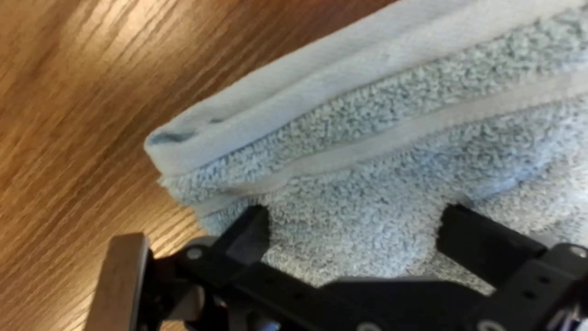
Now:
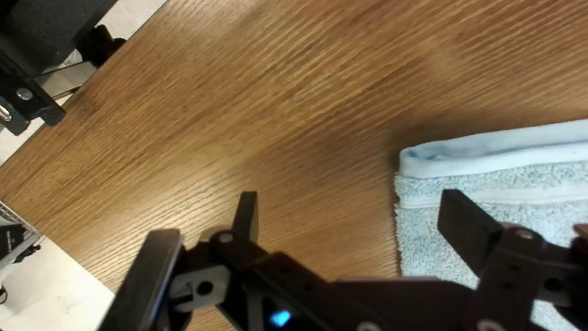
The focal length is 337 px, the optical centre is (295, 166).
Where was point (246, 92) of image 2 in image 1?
out of view
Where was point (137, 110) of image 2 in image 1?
out of view
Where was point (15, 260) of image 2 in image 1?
out of view
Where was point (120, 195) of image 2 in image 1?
out of view
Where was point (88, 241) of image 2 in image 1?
out of view
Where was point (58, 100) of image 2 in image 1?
out of view
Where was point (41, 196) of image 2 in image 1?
out of view
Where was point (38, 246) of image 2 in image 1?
out of view
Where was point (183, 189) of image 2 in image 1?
out of view
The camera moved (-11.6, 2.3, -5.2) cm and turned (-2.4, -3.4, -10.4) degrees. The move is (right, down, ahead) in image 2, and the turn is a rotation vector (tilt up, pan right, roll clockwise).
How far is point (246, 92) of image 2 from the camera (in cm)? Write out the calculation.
Same point in image 1: out of view, so can't triangulate
Depth ≈ 21.2 cm
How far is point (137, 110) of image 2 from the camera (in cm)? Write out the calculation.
Same point in image 1: out of view, so can't triangulate
Depth ≈ 23.0 cm
